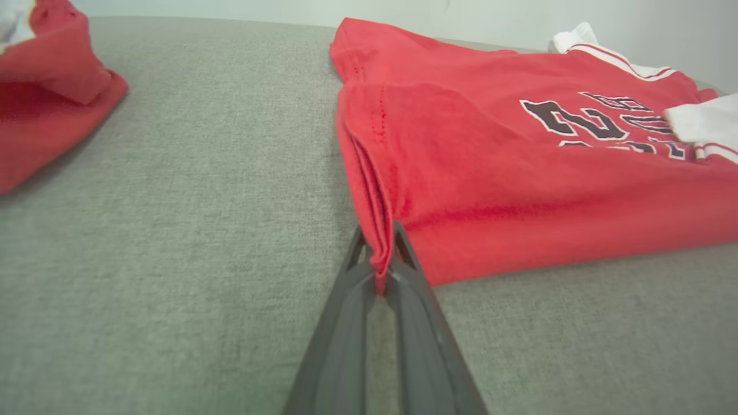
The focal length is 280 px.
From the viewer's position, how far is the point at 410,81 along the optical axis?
0.688 ft

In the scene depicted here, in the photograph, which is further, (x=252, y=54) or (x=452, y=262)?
(x=252, y=54)

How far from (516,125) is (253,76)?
0.620 ft

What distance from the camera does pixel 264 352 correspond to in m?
0.097

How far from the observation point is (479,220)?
0.458ft

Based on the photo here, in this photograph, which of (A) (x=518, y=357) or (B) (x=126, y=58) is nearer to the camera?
(A) (x=518, y=357)

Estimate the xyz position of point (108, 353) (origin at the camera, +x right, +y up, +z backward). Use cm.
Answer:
(-8.9, -4.6, -9.0)

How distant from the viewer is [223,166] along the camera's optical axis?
0.138 metres

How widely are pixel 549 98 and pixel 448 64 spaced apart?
8.8 cm

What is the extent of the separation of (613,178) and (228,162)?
222 millimetres

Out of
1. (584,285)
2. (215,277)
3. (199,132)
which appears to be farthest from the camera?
(199,132)

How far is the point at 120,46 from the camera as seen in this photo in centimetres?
20.8

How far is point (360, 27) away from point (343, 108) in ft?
0.430

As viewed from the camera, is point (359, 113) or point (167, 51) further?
point (167, 51)

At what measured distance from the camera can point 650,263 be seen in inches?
5.70

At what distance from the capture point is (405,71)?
216 mm

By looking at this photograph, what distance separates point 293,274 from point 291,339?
0.025m

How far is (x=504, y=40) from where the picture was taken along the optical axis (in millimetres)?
510

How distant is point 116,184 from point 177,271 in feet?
0.194

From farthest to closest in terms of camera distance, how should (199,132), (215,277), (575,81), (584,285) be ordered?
(575,81), (199,132), (584,285), (215,277)

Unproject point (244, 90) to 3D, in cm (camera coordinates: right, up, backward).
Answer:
(-8.2, 8.4, -17.9)

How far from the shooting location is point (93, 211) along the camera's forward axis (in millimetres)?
116

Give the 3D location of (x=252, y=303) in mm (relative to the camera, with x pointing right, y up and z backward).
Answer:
(-45, -32, -105)
